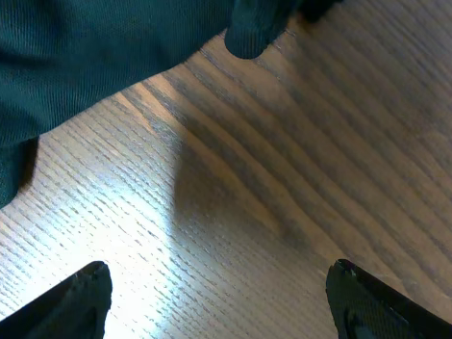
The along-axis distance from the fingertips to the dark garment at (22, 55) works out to 55 mm.
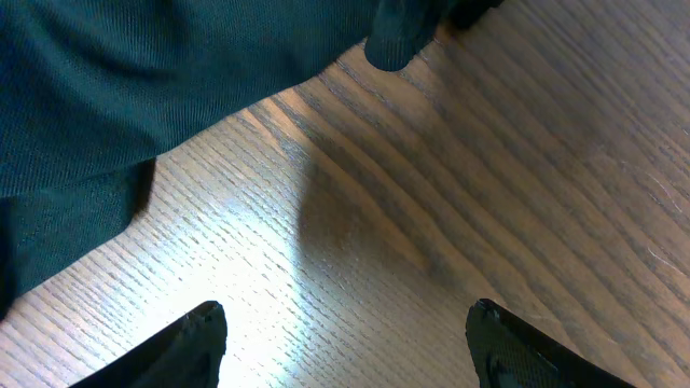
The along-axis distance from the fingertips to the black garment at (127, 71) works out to 55 mm.
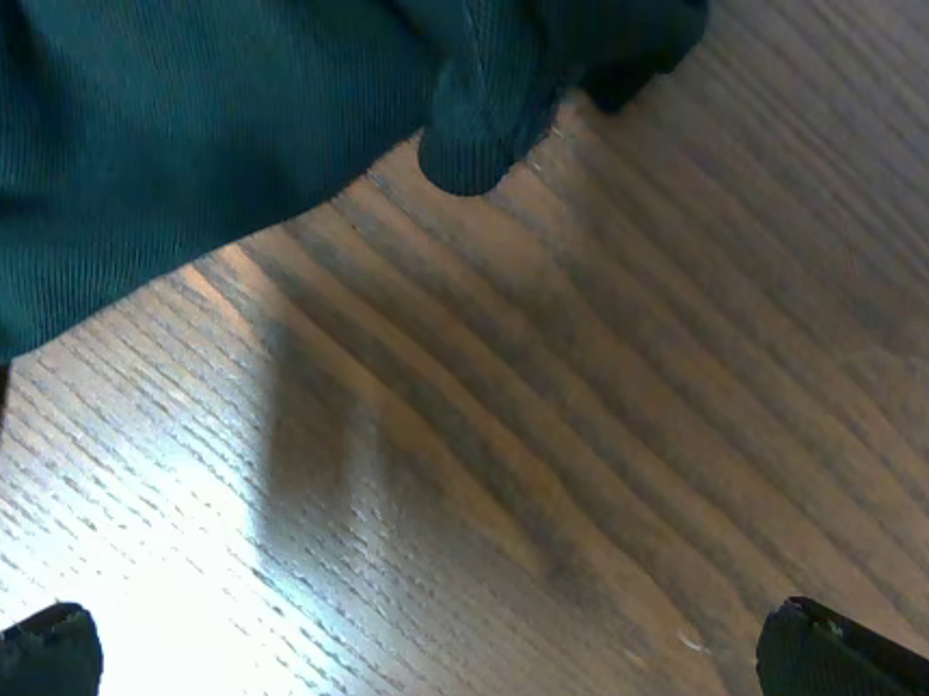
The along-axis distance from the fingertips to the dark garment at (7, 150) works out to 58 mm.
